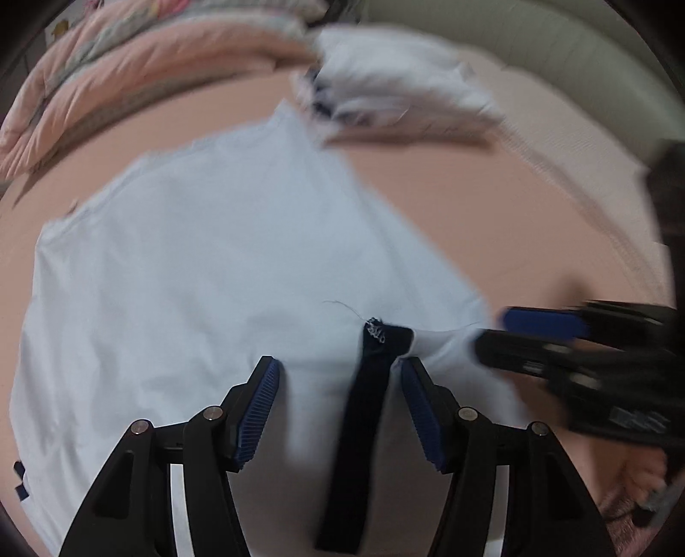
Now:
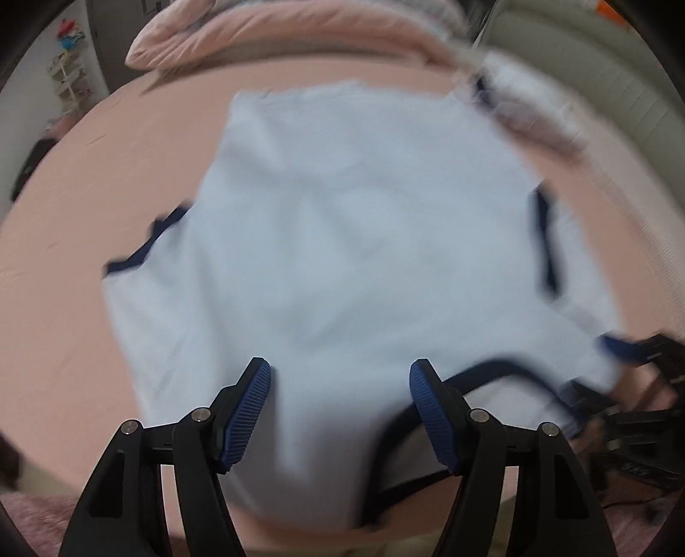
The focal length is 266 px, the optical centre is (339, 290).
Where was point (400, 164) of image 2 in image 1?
[138, 353]
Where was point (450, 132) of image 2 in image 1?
[240, 206]
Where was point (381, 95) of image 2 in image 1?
[166, 168]
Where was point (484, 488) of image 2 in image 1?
on the gripper
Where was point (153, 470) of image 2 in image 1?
on the gripper
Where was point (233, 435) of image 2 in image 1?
on the gripper
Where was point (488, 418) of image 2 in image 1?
on the gripper
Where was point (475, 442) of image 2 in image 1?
on the gripper
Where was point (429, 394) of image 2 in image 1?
on the gripper
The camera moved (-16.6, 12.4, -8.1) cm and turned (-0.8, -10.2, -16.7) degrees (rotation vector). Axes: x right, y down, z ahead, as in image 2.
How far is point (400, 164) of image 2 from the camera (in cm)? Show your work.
Match in image 1: (138, 353)
Lens distortion: too large to triangulate
Depth by eye: about 23.0 cm
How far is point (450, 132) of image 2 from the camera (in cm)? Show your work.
Match in image 1: (240, 206)
Lens distortion: too large to triangulate
Depth by eye: about 28.1 cm
